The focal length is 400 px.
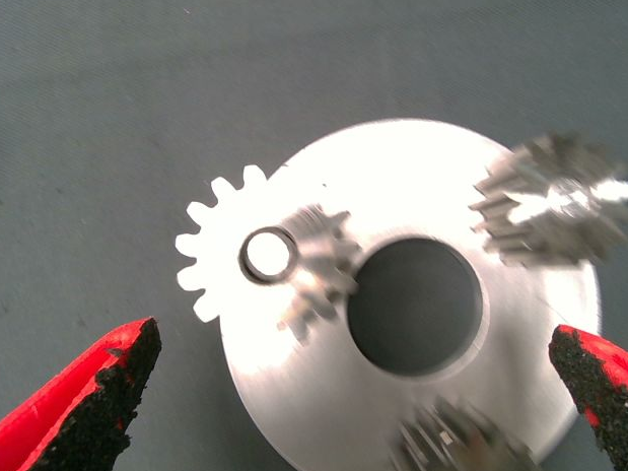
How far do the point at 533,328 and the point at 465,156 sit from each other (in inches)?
2.74

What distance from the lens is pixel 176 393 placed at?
5.66 inches

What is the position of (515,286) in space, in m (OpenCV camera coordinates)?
(0.076, 0.019, 0.147)

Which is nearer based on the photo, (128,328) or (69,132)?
(128,328)

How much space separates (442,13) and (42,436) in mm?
186

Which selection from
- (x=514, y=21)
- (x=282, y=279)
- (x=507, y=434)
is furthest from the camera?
(x=514, y=21)

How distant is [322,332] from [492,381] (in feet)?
0.22

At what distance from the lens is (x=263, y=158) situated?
0.15 metres

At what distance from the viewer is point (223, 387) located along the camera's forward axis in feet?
0.47

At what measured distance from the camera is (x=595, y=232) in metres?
0.12

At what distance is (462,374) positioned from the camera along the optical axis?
14.5 cm

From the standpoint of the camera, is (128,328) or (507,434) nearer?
(128,328)

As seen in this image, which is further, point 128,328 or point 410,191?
point 410,191

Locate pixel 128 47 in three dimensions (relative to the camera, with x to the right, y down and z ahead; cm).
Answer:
(-7.2, -7.3, 15.4)

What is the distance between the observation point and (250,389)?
14.2 centimetres

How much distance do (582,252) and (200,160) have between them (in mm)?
134

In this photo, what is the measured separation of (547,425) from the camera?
0.14m

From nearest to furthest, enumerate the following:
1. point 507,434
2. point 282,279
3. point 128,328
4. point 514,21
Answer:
point 128,328 < point 282,279 < point 507,434 < point 514,21

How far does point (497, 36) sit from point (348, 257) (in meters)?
0.12

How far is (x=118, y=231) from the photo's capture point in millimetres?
148

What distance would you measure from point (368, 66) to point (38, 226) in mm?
140

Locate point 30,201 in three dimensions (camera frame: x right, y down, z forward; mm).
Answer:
(-105, -13, 147)

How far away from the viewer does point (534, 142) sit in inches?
4.98
